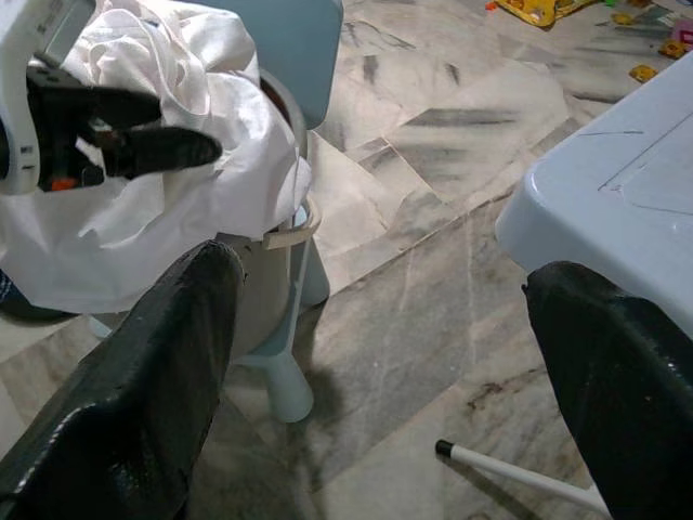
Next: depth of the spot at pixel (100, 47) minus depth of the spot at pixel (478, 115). Around -92.5 cm.
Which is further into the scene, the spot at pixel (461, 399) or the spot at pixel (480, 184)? The spot at pixel (480, 184).
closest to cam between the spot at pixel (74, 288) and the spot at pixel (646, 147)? The spot at pixel (646, 147).
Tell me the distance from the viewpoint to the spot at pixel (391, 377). Around 86.7 cm.
